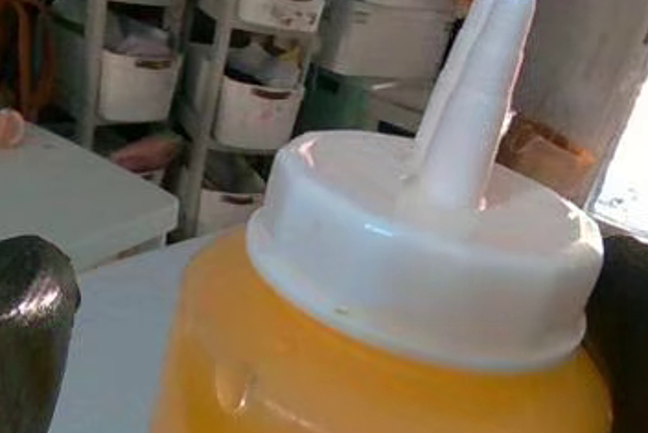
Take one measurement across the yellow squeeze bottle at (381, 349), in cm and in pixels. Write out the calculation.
Actual size ≈ 4.5 cm
Edges: (179, 307), (606, 396)
Size in pixels = sqrt((606 - 179)^2 + (396 - 307)^2) = 436 px
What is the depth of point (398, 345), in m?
0.07
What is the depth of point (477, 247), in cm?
6.5
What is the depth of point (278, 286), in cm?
7.2
